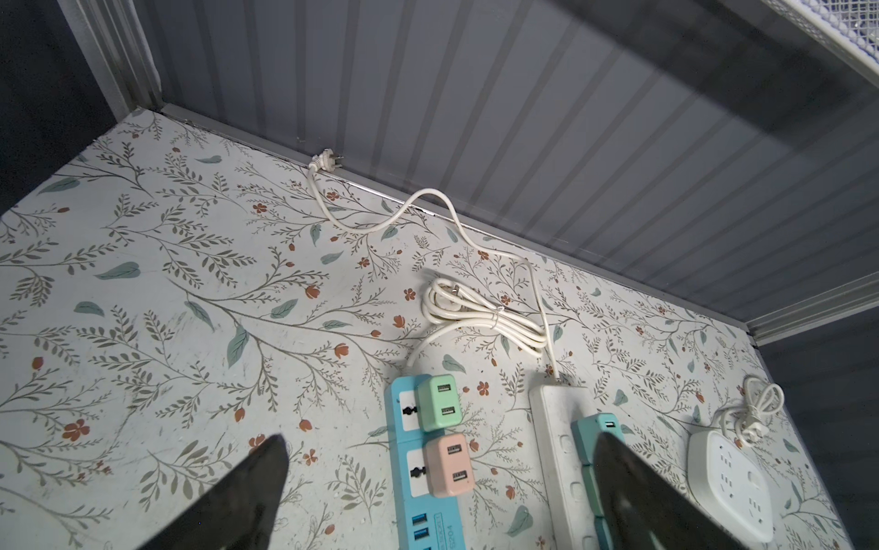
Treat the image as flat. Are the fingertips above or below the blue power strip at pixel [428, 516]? above
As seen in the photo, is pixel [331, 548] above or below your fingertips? below
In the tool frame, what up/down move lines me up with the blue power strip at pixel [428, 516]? down 205 millimetres
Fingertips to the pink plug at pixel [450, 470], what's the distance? 181 millimetres
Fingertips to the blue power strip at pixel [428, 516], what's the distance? 224 millimetres
